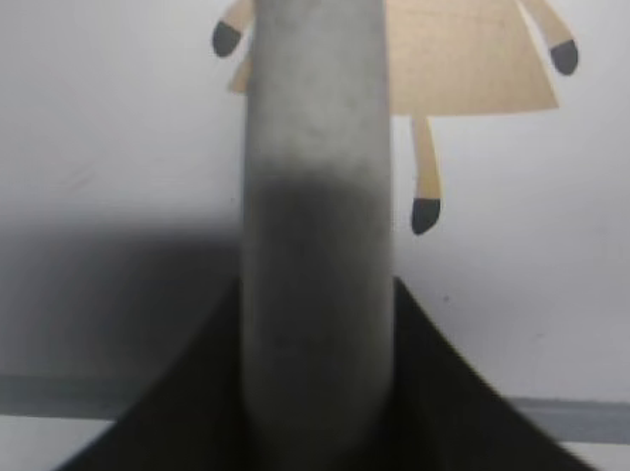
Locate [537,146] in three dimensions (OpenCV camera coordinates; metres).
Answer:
(0.038, -0.015, 0.117)

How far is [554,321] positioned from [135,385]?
0.076m

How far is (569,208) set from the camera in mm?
118

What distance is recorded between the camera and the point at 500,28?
11.5 cm

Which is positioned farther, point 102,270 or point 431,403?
point 102,270

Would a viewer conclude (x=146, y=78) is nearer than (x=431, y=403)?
No

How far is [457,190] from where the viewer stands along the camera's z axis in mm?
119

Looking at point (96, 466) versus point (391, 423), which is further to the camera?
point (391, 423)

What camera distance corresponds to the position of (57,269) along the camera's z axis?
0.417 ft

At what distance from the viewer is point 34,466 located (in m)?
0.139

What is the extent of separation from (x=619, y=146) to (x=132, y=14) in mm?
86

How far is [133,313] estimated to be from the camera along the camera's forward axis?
0.127 metres

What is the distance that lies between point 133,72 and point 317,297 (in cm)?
5.7

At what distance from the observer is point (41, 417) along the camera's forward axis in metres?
0.137

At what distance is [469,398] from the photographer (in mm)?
84

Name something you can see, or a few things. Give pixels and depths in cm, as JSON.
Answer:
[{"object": "owl drawing", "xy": [463, 51], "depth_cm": 11.6}]

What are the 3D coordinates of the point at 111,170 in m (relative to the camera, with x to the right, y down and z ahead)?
(-0.036, -0.012, 0.124)

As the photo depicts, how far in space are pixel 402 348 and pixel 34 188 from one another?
2.85 inches
